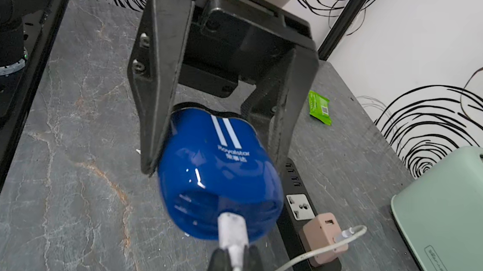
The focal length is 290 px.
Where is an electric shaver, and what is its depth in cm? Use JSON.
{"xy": [218, 181], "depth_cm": 10.9}
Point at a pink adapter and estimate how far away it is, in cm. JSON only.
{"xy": [321, 232], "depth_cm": 32.4}
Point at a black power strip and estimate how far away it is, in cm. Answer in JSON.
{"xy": [299, 198], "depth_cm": 40.2}
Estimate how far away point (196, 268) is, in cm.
31.1
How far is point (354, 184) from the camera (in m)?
0.520
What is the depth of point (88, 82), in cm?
43.7
